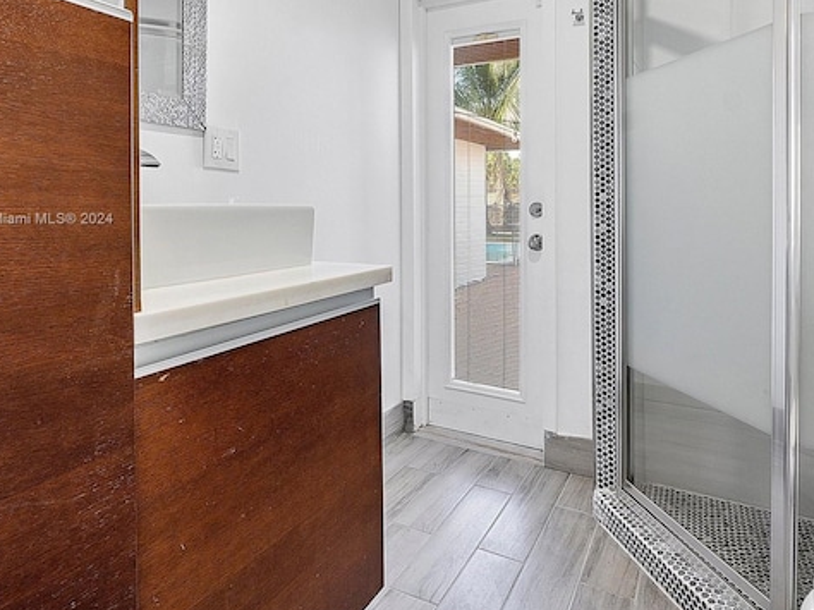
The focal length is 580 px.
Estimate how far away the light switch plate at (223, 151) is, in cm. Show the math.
Endpoints: (221, 127), (221, 171)
Physical span ≈ 13.2 cm
Span in the image = 171 - 127 = 44 px
Depth = focal length × physical span / span in the image = 580 × 13.2 / 44 = 174.0 cm
